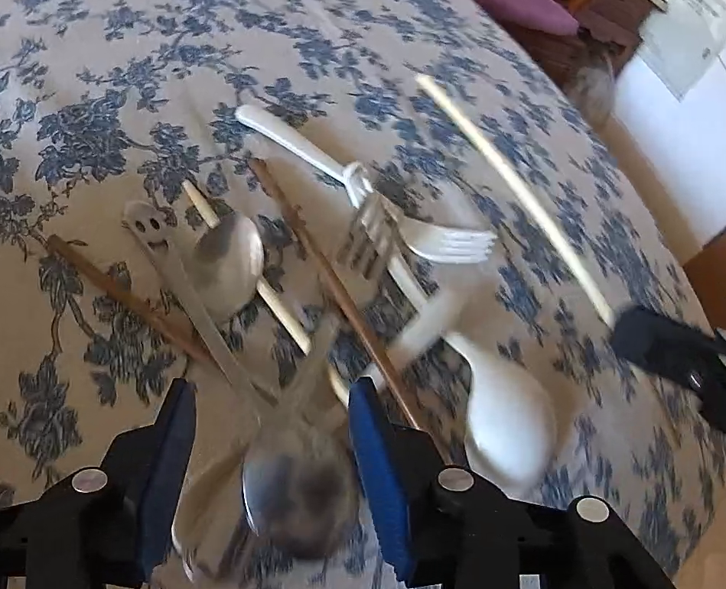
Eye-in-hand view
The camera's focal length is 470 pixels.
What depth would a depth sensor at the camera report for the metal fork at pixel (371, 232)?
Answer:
roughly 22.5 centimeters
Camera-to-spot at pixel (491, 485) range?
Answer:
roughly 8.3 centimeters
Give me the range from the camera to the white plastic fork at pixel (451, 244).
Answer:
roughly 23.4 centimeters
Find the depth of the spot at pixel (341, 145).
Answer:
roughly 25.3 centimeters
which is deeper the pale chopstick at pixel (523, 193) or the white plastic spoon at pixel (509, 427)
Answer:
the pale chopstick
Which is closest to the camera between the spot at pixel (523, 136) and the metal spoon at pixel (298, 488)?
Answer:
the metal spoon at pixel (298, 488)
